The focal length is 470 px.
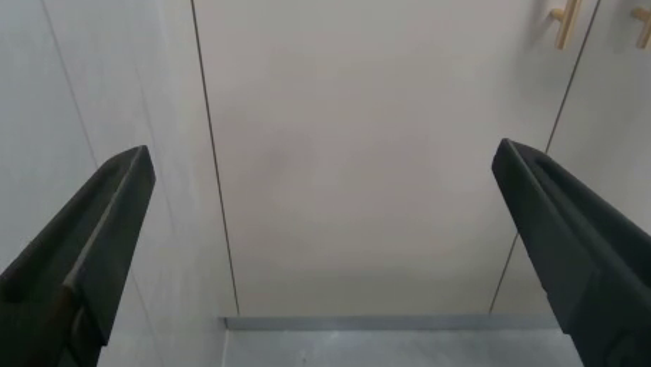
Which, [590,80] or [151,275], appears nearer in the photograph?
[151,275]

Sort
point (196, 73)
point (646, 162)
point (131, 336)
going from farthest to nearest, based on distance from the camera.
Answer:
point (646, 162)
point (196, 73)
point (131, 336)

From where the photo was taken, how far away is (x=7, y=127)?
197 millimetres

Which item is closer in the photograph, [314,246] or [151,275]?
[151,275]

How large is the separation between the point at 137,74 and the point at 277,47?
0.506 feet

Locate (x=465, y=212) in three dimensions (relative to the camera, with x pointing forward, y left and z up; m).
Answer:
(0.633, -0.183, -0.039)

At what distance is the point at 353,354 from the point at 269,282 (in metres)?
0.216

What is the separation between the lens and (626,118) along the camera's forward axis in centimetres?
56.7

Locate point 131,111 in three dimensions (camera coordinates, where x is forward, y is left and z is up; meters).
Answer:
(0.345, 0.149, 0.055)

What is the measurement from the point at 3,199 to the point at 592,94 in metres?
0.566

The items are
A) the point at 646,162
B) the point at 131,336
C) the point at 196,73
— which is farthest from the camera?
the point at 646,162

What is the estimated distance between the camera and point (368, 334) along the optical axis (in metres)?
0.824

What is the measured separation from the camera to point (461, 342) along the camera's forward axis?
2.703 ft

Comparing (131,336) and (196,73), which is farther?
(196,73)

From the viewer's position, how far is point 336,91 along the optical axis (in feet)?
1.644

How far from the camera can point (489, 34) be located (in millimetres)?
475

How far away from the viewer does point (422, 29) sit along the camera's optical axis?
0.464 meters

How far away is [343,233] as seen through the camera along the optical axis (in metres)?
0.637

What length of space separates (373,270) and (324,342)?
19.6 cm

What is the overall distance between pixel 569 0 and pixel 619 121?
19.0 centimetres

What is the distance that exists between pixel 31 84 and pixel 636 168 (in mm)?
671

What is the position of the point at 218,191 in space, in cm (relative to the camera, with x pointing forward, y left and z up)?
(57.5, 13.5, -1.0)

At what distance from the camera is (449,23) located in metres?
0.462
